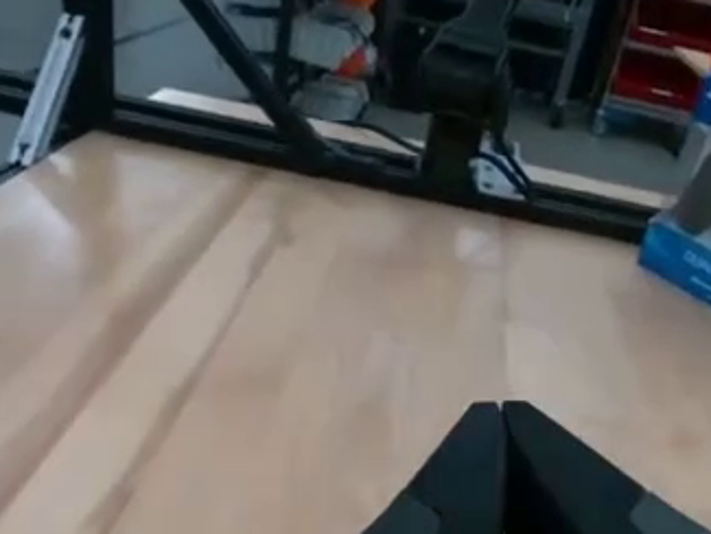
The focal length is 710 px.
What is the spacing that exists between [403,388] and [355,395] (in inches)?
1.30

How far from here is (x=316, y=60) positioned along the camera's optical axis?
9.055 ft

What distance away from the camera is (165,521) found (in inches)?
12.75

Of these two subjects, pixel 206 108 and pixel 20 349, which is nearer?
pixel 20 349

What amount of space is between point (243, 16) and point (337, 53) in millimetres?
367

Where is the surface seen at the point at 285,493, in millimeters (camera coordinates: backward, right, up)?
(-347, -34, -113)

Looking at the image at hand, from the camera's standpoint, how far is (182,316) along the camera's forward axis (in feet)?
1.546

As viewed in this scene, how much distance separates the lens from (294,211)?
643mm

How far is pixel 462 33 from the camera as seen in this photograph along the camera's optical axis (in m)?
0.673

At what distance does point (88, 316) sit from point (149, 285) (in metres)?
0.054

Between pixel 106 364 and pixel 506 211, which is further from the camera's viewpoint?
pixel 506 211

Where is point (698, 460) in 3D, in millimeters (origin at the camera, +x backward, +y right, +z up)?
(-411, 213, -120)

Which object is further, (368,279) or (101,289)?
(368,279)

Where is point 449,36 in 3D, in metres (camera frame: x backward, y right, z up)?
(-0.673, 0.091, 0.219)

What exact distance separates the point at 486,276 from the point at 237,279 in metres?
0.207

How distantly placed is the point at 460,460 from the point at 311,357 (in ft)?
1.235

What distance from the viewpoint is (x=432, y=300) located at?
540 mm

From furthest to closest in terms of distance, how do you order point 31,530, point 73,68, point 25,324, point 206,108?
1. point 206,108
2. point 73,68
3. point 25,324
4. point 31,530

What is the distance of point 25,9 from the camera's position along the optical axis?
14.087 feet

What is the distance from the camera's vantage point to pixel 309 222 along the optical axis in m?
0.629

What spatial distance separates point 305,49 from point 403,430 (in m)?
2.504

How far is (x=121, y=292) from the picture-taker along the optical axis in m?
0.487

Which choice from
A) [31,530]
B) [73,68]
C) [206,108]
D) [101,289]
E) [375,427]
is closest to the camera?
[31,530]
